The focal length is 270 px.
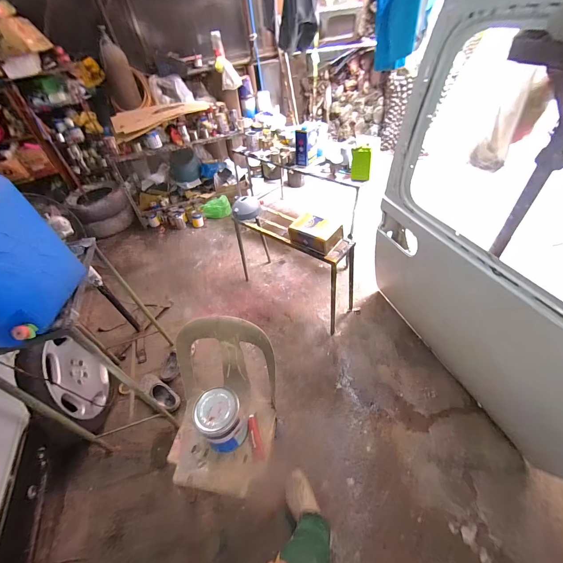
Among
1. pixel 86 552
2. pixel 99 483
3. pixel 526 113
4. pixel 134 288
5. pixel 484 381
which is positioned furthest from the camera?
pixel 134 288

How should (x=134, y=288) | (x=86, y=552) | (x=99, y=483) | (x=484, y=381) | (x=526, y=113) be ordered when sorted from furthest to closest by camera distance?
(x=134, y=288)
(x=484, y=381)
(x=99, y=483)
(x=86, y=552)
(x=526, y=113)

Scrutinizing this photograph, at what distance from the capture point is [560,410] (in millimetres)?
1268

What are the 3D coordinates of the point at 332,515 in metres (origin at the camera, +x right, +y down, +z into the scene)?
(0.222, 1.011, 1.194)

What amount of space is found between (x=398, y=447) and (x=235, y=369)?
0.879m

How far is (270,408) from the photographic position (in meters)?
1.090

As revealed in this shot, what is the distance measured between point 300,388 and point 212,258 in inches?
51.22

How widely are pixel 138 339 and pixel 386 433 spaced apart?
1509mm

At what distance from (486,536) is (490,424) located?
16.79 inches

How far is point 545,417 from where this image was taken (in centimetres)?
134.9

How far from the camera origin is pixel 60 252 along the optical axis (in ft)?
2.882

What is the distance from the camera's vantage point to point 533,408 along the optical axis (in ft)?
4.596

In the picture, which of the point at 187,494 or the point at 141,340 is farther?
the point at 141,340

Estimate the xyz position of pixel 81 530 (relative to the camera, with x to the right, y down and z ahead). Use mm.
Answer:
(-863, 1077, 1201)

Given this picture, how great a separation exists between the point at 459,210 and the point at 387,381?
979mm

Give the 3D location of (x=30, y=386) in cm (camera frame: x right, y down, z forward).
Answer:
(-97.9, 41.0, 108.1)

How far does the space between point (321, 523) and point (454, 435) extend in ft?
2.414

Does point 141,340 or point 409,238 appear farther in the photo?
point 141,340

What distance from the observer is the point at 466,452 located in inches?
49.56

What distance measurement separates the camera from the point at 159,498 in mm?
1230

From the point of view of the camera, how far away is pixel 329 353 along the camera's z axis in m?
1.666

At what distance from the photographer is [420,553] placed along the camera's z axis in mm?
1076
